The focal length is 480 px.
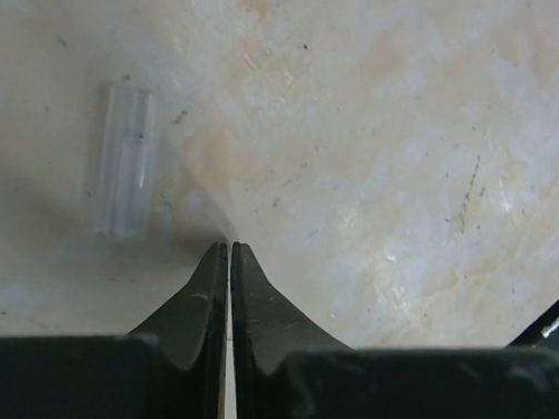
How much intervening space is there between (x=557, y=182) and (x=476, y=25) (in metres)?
0.09

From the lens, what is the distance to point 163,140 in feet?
0.43

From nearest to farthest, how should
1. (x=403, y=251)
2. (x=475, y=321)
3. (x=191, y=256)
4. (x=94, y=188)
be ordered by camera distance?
(x=94, y=188)
(x=191, y=256)
(x=403, y=251)
(x=475, y=321)

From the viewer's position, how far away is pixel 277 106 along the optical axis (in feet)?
0.47

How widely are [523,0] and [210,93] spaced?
11.8cm

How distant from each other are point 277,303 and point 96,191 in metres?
0.06

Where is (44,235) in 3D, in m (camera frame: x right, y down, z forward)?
(-0.064, 0.007, 0.125)

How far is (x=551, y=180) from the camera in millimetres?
217

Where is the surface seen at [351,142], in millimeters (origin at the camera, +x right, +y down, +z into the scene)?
(23, -22, 161)

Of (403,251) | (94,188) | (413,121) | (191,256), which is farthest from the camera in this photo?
(403,251)

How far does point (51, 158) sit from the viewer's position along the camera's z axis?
11.8cm

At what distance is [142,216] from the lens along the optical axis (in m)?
0.14

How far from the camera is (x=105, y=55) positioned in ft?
0.38

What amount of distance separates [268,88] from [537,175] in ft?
0.43

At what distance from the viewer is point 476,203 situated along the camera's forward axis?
0.20 metres

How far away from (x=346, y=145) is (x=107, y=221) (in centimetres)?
7.9

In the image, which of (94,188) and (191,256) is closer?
(94,188)

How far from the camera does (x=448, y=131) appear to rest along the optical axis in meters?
0.18

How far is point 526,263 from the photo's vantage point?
0.23 metres

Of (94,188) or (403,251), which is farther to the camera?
(403,251)

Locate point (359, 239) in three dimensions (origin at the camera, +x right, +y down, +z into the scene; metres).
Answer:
(0.028, 0.011, 0.178)

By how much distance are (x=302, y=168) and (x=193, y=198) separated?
0.04m

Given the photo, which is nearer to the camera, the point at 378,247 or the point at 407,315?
the point at 378,247
